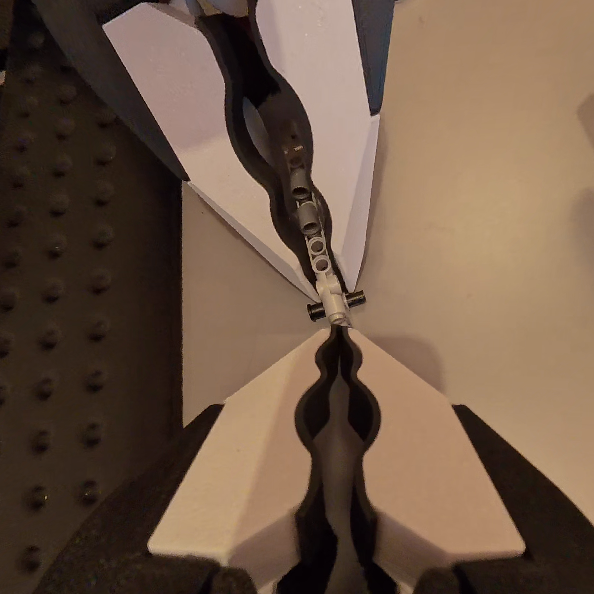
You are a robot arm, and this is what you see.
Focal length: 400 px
Find which of the pale tabletop at (506, 380) and pixel (585, 142) lies farther from the camera.
=> pixel (585, 142)
How far into the scene is the dark studded board at (44, 303), counting from the camera? No need to be exact.
=> approximately 19 cm
Compare the depth of pixel (231, 375) and pixel (360, 98). Which is farther?
=> pixel (231, 375)
